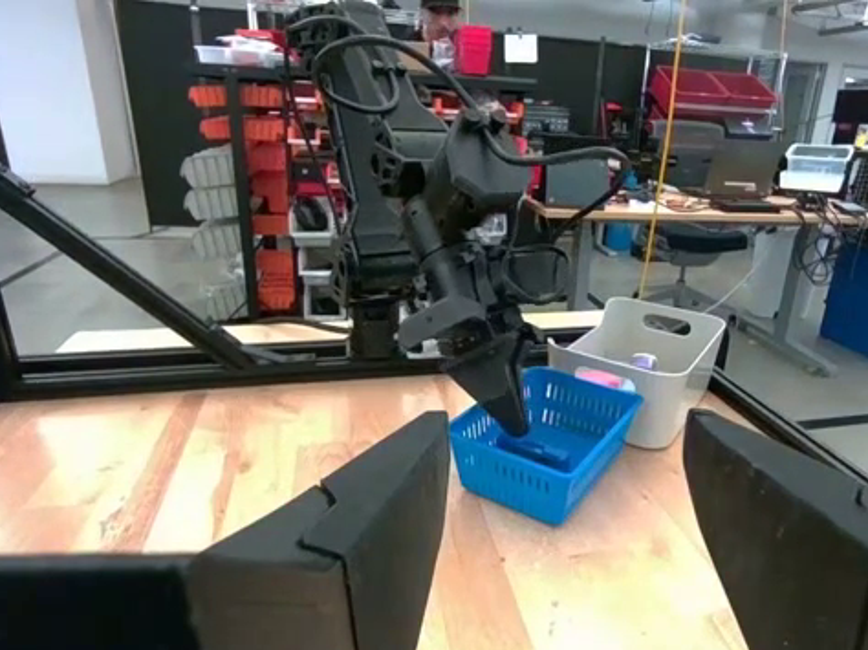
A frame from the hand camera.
Prompt: Figure out whether the blue slotted plastic basket at (581, 412) lies left or right of the hand.
Response: Relative to the end effector, the blue slotted plastic basket at (581, 412) falls on the right.

